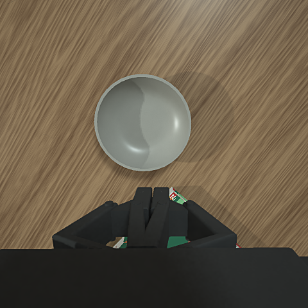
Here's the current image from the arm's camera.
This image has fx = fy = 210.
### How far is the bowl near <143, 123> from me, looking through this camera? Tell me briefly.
Depth: 25.6 cm.

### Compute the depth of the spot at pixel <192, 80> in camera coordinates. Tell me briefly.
24.9 cm.

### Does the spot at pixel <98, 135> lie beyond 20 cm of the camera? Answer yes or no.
Yes

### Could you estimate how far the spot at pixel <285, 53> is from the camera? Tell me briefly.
That's 24.1 cm.

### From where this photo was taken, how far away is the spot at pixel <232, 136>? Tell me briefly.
26.3 cm.

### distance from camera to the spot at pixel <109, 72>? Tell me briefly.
That's 24.8 cm.

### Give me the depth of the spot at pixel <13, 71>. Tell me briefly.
Maybe 24.9 cm.

